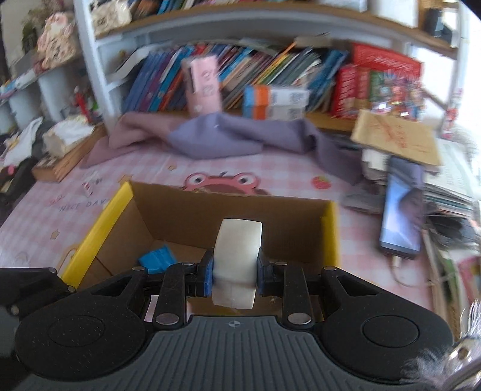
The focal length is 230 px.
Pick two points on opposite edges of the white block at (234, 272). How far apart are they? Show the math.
Actual size ≈ 5.2 cm
Endpoints: (231, 308), (240, 219)
Size in the image = √((240 − 231)² + (308 − 219)²) = 89 px
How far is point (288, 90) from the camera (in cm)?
45.3
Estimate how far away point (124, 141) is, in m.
0.493
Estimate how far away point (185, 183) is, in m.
0.425
